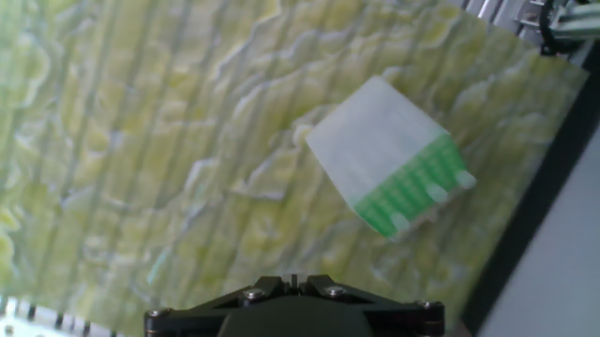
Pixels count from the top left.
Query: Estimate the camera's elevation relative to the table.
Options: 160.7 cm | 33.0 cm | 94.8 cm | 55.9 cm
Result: 55.9 cm
